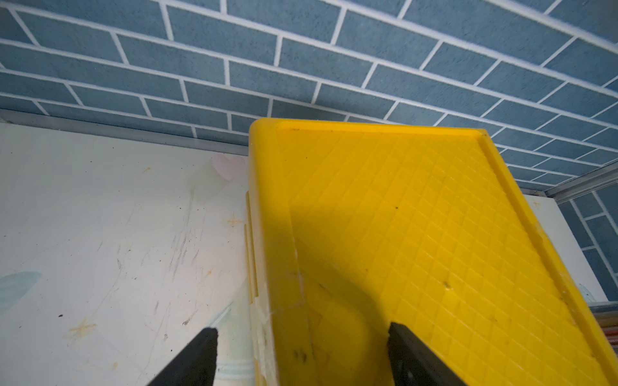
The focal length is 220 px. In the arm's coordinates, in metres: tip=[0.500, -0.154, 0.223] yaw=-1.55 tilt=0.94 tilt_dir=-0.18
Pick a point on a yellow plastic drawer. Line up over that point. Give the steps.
Yellow plastic drawer: pixel (393, 228)
Spot straight below the gripper: (302, 329)
Error right in the picture ~ 0.050 m
Error up in the picture ~ 0.045 m
Picture right, in the arm's axes = (cos(yaw), sin(yaw)) = (cos(-1.55), sin(-1.55)) = (0.021, -1.000)
Picture up, in the arm's axes = (-sin(yaw), cos(yaw)) = (1.000, 0.021)
Move = error right * picture right + error up * picture up = 0.050 * (0.021, -1.000) + 0.045 * (1.000, 0.021) = (0.046, -0.049) m
Target = tip + move = (0.500, -0.154) + (0.046, -0.049) = (0.546, -0.203) m
Distance to move = sqrt(0.046**2 + (-0.049)**2) = 0.067 m
Already lined up (within 0.02 m)? 0.067 >= 0.02, so no
